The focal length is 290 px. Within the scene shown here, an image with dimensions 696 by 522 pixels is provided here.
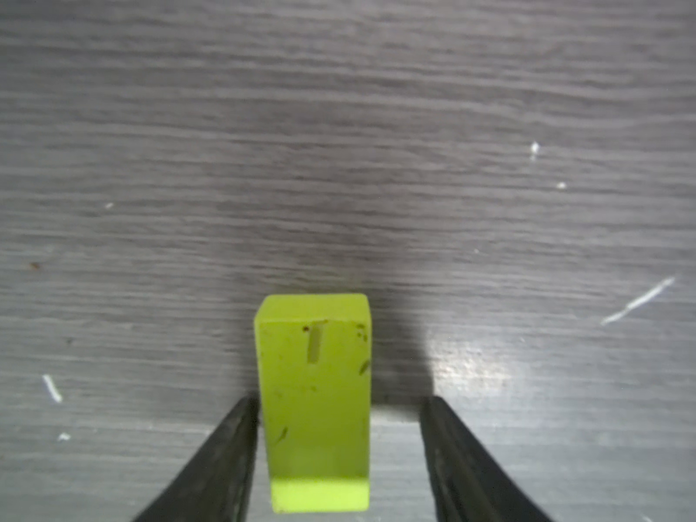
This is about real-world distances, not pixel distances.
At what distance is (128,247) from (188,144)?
0.033 meters

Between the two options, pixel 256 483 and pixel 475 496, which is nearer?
pixel 475 496

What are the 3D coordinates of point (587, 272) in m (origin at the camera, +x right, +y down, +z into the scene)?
(0.069, 0.003, 0.088)

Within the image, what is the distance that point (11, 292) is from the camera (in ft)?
0.269

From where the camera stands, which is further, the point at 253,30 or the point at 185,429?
the point at 185,429

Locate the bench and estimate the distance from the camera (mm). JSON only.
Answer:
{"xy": [316, 136], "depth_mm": 75}

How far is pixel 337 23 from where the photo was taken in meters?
0.068

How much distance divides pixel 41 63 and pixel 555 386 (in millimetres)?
168

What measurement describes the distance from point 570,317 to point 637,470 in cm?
6.5

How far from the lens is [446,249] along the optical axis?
84 mm

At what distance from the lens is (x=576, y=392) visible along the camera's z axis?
0.324ft

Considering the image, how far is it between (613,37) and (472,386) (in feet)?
0.312

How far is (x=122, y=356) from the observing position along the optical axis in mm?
89

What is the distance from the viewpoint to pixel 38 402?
92 millimetres

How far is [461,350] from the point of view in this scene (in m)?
0.093

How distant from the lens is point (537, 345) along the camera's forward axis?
9.4 cm

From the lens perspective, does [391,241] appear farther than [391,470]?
No

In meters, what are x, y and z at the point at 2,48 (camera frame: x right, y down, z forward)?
(-0.085, -0.049, 0.066)
